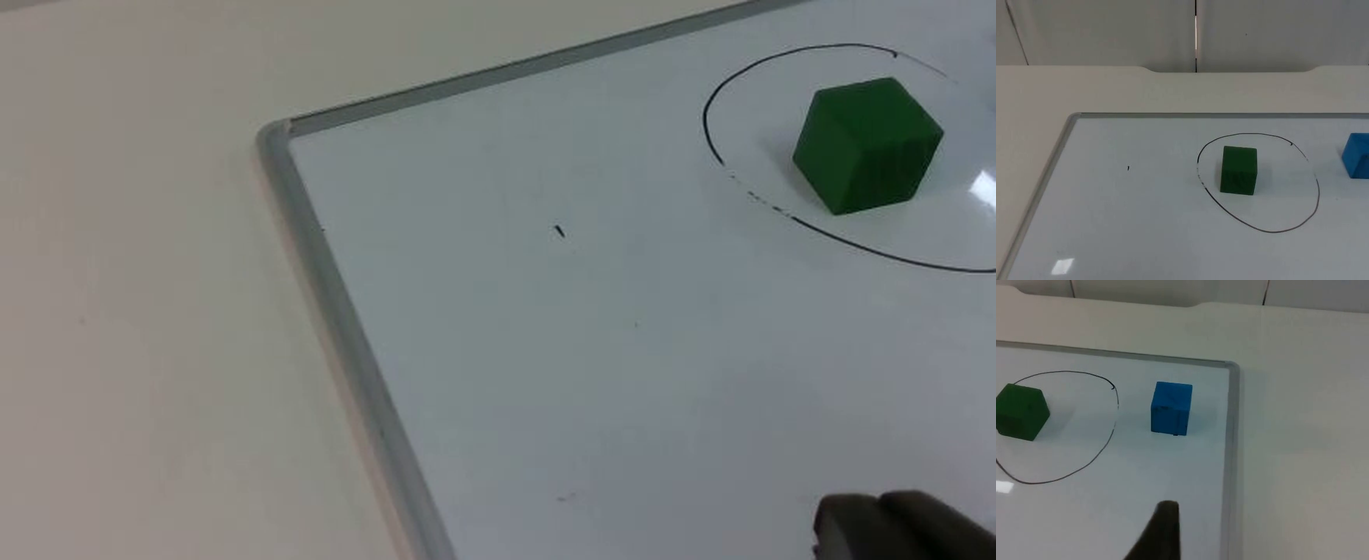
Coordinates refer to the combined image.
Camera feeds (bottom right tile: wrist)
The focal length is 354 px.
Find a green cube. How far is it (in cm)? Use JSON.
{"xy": [1021, 411], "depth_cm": 44.1}
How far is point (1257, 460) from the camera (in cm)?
46.8
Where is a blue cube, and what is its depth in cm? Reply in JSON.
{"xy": [1171, 407], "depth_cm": 45.1}
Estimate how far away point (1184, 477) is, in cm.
44.3
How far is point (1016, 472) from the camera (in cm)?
44.3
